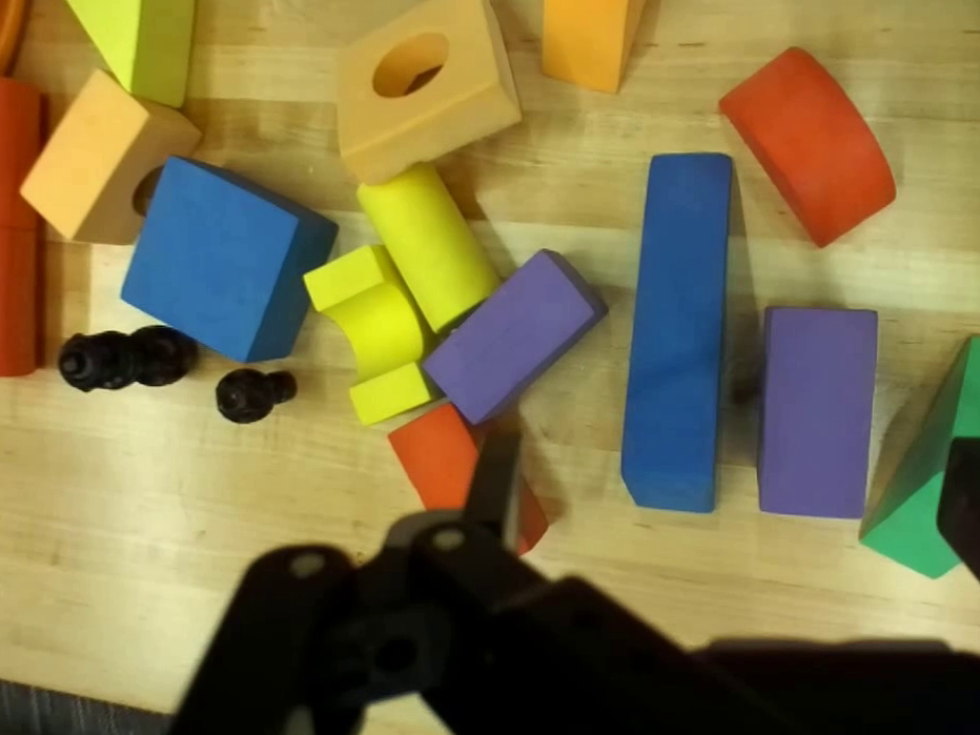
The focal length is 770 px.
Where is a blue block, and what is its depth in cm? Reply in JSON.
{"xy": [684, 245], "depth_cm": 32.9}
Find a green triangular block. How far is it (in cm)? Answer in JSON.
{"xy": [137, 29], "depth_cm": 35.6}
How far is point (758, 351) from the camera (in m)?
0.35
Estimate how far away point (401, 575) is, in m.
0.11
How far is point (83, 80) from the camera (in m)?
0.41
